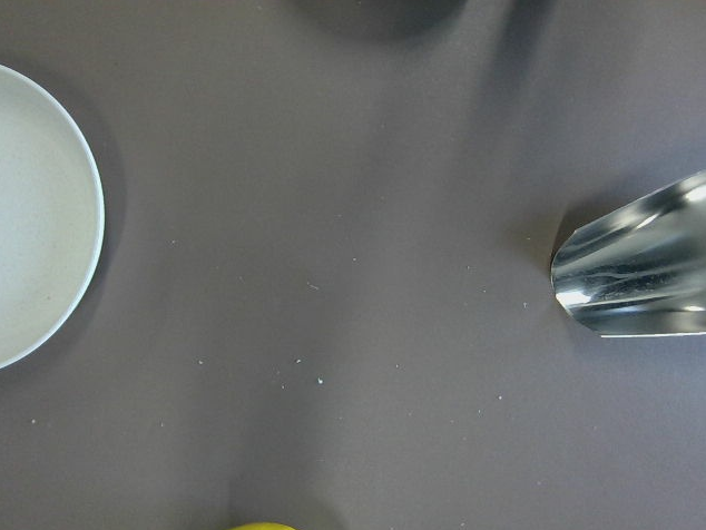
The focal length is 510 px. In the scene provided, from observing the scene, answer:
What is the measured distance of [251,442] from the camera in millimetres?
345

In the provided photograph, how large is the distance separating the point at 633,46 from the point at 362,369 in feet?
0.923

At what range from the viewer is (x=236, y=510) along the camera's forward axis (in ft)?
1.135

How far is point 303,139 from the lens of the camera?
1.127 feet

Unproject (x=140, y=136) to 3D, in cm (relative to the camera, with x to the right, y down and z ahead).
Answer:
(-14.2, -8.6, 34.4)

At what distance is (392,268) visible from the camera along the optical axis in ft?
1.128

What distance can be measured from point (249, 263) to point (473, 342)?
0.159 meters

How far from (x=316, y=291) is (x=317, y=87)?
5.36 inches

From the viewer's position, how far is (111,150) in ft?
1.131

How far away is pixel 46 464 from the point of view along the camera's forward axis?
0.347 m

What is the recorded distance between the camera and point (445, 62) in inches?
13.51

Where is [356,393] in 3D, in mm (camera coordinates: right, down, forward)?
(3, 86, 345)

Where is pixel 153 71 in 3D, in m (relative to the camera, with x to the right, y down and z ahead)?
(-0.134, -0.129, 0.344)

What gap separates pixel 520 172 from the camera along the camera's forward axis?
13.50 inches

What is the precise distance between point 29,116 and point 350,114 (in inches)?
8.26

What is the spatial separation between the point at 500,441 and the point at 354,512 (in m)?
0.109

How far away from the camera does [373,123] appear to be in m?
0.343

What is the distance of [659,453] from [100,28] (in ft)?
1.543
